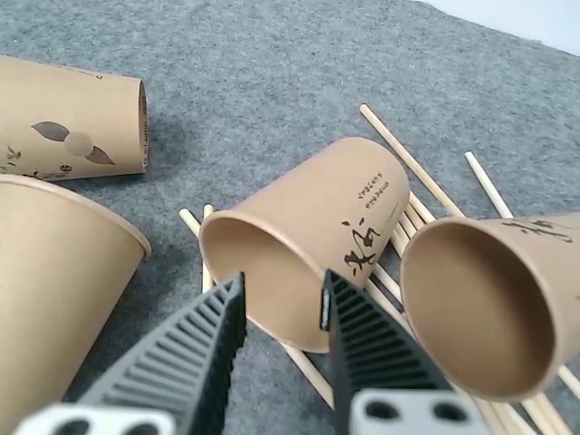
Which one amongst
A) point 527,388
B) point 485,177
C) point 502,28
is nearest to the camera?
point 527,388

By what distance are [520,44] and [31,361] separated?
15.19 inches

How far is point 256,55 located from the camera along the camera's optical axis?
0.296 m

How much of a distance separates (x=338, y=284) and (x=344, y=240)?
3.4 cm

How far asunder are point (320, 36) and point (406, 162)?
0.130 m

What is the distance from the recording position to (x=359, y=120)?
274 millimetres

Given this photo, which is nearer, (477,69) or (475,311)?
(475,311)

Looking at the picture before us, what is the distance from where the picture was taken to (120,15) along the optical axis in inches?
11.96

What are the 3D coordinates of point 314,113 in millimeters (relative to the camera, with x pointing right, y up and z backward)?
(21, 66, -273)

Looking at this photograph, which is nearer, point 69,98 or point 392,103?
point 69,98

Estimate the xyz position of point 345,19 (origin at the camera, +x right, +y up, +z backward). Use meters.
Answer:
(0.050, 0.153, -0.327)

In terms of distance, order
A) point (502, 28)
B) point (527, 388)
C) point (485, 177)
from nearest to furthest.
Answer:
point (527, 388)
point (485, 177)
point (502, 28)

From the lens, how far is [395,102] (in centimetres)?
28.7

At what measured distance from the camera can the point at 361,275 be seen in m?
0.152

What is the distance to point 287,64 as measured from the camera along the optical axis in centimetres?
29.5

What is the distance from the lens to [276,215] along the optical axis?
0.140 m

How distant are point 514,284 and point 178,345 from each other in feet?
0.448

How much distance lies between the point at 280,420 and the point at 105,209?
0.106 m

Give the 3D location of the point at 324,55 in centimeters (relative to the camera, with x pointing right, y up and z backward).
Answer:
(3.2, 11.6, -30.4)

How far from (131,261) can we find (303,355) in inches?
3.10

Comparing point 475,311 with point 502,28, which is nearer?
point 475,311

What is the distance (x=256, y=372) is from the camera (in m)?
0.171

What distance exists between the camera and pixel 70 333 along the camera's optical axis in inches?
5.36
